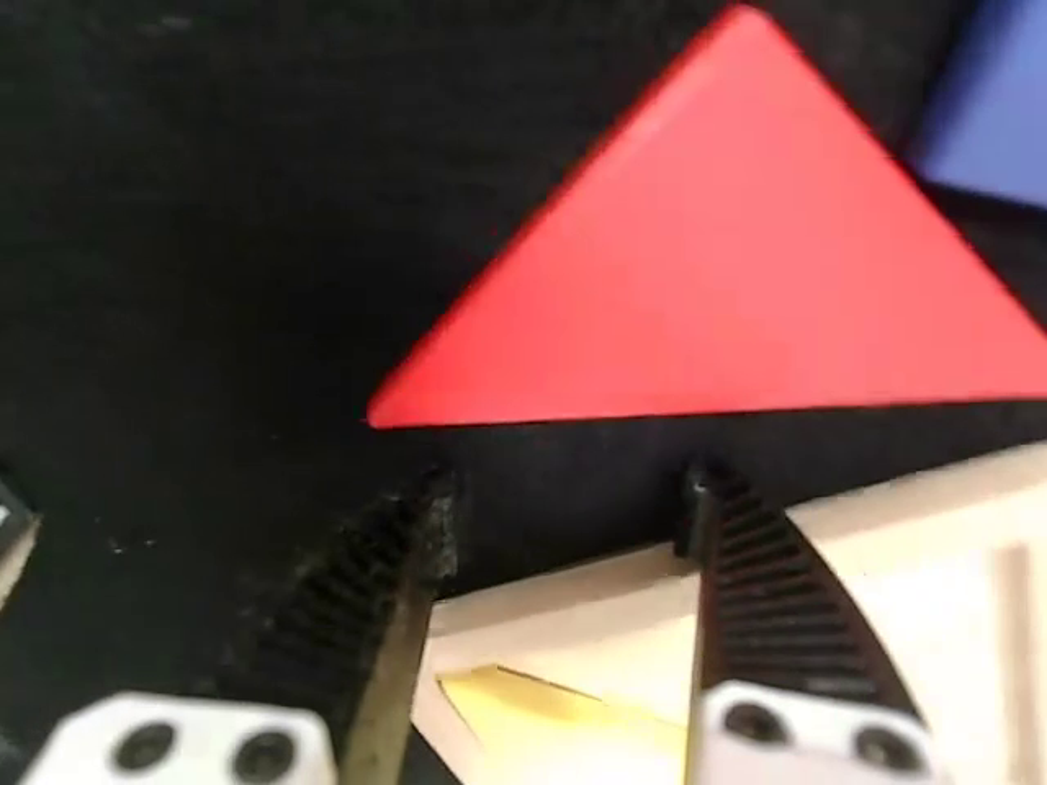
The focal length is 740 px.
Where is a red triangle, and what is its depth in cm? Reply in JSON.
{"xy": [736, 278], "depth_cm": 9.9}
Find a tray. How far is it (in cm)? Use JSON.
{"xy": [606, 614], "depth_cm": 12.8}
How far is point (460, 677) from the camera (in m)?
0.145
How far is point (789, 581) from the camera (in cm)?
9.7
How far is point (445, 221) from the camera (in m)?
0.098
